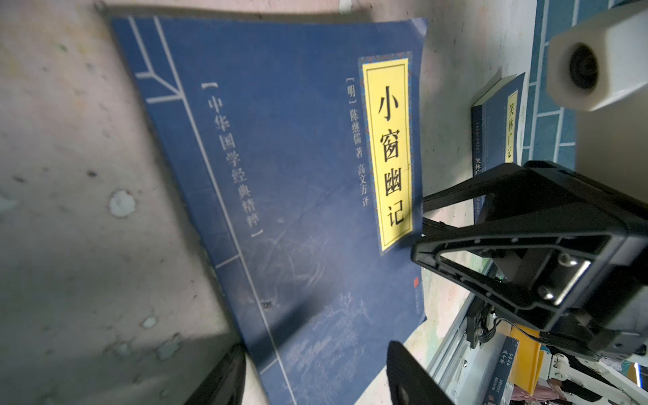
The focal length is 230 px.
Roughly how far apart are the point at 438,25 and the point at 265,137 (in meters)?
0.183

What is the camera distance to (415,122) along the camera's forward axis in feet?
0.445

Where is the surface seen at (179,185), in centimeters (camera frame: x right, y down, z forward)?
(-4.3, -1.1, 7.2)

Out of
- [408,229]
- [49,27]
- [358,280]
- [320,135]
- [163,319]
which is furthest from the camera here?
[408,229]

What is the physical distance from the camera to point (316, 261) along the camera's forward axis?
10.7 centimetres

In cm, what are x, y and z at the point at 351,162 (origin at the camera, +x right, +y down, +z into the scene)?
(1.8, -2.6, 11.1)

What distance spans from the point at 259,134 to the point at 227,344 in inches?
3.05

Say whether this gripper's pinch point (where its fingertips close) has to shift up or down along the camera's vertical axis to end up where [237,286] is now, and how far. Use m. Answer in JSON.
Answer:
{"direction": "up", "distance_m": 0.027}

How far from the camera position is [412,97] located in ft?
0.427

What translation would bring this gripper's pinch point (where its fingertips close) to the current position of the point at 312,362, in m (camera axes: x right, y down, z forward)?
(-0.001, 0.018, 0.025)

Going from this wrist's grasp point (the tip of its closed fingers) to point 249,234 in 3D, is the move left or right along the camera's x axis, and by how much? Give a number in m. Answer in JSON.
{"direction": "left", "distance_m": 0.024}

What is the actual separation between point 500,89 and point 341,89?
27.5 centimetres

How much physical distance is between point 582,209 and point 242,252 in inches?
6.30

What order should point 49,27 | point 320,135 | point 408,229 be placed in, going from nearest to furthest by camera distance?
point 49,27 < point 320,135 < point 408,229

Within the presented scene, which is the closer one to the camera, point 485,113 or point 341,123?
point 341,123

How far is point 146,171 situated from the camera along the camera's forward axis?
0.068 metres

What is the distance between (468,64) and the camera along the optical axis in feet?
0.737

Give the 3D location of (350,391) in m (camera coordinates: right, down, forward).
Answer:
(0.022, 0.101, 0.145)

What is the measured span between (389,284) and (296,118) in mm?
115

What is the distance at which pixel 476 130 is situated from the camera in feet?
0.822

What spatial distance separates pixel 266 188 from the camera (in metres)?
0.086

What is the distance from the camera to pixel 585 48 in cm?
9.0

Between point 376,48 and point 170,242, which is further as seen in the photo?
point 376,48

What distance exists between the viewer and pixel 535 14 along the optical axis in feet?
1.276

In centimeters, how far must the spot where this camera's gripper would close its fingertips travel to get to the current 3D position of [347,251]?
4.7

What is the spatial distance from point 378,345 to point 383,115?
13.7 centimetres
